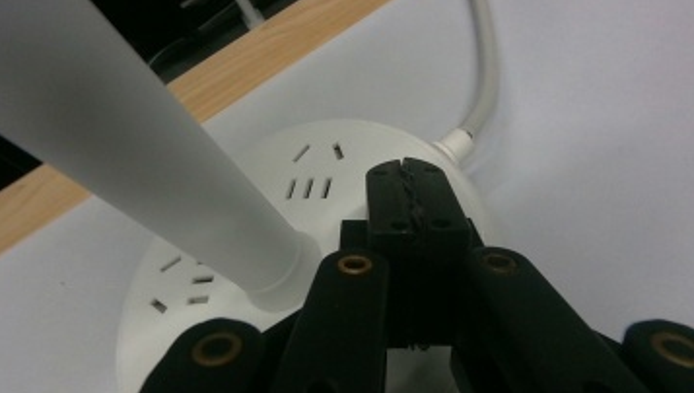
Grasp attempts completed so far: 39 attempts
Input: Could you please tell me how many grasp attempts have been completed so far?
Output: 39 attempts
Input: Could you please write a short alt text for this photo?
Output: A black robotic gripper is held above a round white power strip with a thick column, on a pale surface.
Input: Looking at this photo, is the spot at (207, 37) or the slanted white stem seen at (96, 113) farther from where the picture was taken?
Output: spot at (207, 37)
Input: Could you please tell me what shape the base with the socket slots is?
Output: Round, like a disc
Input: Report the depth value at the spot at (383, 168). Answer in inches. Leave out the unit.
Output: 4.0
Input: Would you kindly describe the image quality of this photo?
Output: Slightly soft and a bit grainy
